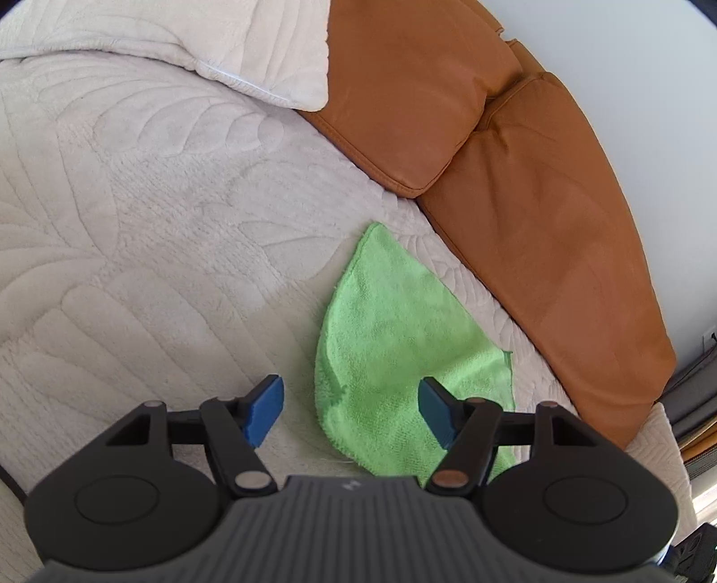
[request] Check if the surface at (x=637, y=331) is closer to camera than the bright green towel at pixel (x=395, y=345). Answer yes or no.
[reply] No
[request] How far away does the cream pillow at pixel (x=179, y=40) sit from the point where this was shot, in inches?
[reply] 7.4 inches
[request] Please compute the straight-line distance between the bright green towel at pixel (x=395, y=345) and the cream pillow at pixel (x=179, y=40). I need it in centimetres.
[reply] 31.3 centimetres
